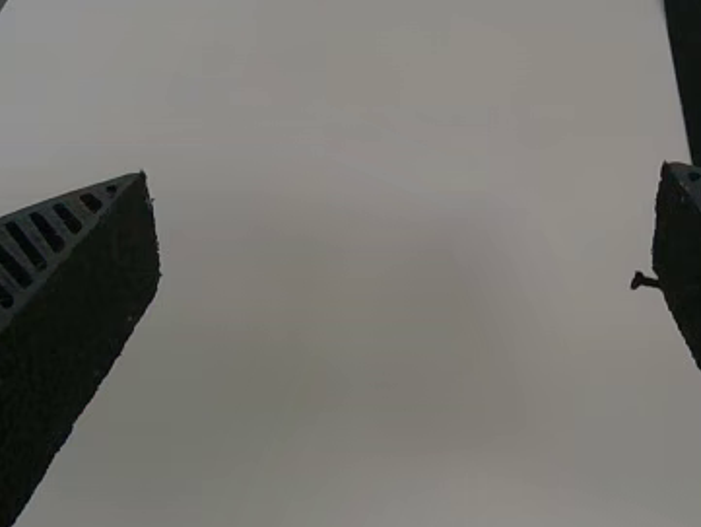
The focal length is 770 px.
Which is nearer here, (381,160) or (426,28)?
(381,160)

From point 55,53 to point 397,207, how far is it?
0.206 m

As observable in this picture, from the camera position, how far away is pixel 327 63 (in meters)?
0.388

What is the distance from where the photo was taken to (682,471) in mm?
264

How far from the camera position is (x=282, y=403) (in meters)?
0.295

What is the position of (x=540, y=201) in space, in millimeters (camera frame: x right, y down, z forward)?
(84, -27, 330)

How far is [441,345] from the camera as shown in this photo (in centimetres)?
30.0

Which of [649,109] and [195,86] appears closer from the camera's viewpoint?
[649,109]

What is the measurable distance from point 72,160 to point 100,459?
14.6 cm

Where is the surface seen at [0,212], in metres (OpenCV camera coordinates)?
(-0.153, -0.023, 0.357)

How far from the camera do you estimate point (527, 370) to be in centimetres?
29.0

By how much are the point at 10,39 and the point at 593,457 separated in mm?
356

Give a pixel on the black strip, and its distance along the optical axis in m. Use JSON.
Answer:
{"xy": [694, 22], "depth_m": 0.378}

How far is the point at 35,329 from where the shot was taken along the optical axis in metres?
0.096

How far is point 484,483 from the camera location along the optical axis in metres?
0.271

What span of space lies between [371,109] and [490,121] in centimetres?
5.8

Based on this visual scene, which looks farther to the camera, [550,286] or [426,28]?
[426,28]

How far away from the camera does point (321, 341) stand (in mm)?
307
